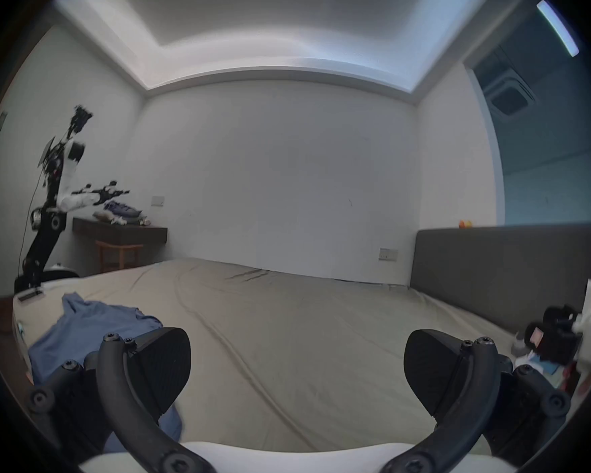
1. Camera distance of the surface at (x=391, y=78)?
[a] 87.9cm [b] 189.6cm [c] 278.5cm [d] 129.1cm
d
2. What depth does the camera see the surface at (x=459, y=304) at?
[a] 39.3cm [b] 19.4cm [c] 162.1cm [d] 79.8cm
d
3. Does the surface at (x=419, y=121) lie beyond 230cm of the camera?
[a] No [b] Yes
a
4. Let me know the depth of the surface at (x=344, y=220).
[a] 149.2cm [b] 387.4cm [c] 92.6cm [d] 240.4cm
a
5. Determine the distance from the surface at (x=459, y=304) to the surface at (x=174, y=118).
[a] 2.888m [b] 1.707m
a
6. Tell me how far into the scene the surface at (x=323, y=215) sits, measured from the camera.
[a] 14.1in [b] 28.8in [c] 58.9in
c
